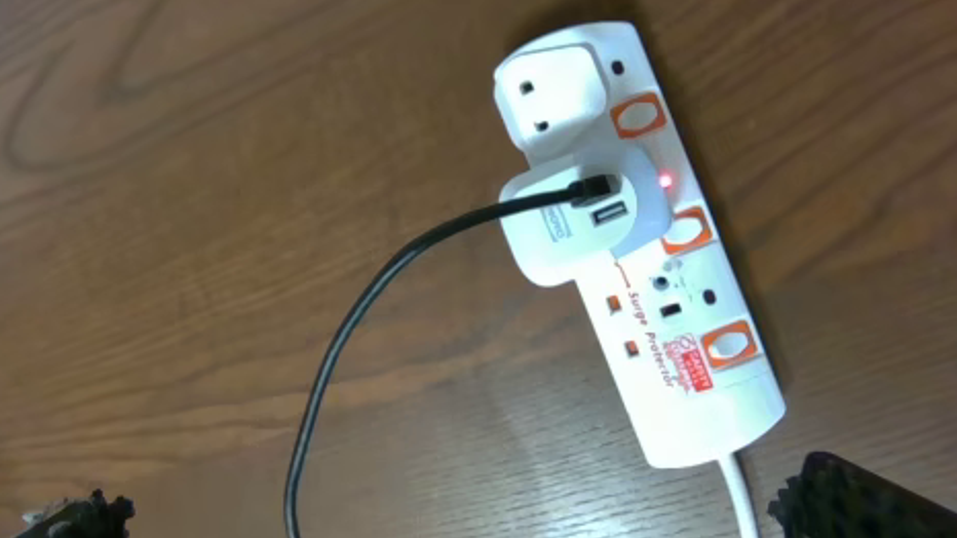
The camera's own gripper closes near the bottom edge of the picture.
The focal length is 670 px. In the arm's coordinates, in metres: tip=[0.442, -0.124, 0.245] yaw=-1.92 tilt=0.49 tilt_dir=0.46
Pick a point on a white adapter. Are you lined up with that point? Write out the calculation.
White adapter: pixel (631, 247)
Spot straight below the gripper: (611, 321)
Error right in the picture ≈ 0.009 m
Error up in the picture ≈ 0.035 m
Picture right, in the arm's axes = (cos(yaw), sin(yaw)) = (cos(-1.92), sin(-1.92)) = (-0.342, -0.940)
Picture up, in the arm's axes = (-sin(yaw), cos(yaw)) = (0.940, -0.342)
Move = error right × picture right + error up × picture up = 0.009 × (-0.342, -0.940) + 0.035 × (0.940, -0.342) = (0.030, -0.020) m
Target = tip + move = (0.442, -0.124) + (0.030, -0.020) = (0.472, -0.144) m
Length of the move = √(0.030² + (-0.020)²) = 0.036 m
Lined up (within 0.02 m)? 0.036 ≥ 0.02, so no
